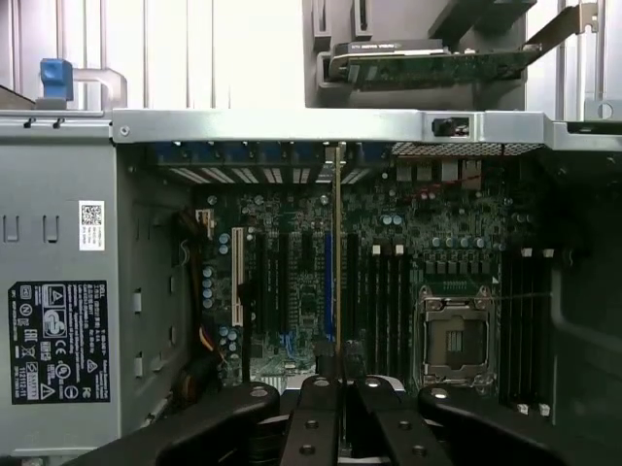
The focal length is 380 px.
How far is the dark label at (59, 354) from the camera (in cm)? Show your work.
True span: about 6.4 cm
Edge pixels: (57, 280), (61, 403)
Span in pixels = sqrt((61 - 57)^2 + (403 - 280)^2) = 123 px
Depth = focal length * true span / span in pixels = 380 * 6.4 / 123 = 19.8 cm
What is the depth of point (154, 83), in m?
0.355
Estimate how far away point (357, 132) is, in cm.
19.5
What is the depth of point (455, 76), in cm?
31.7
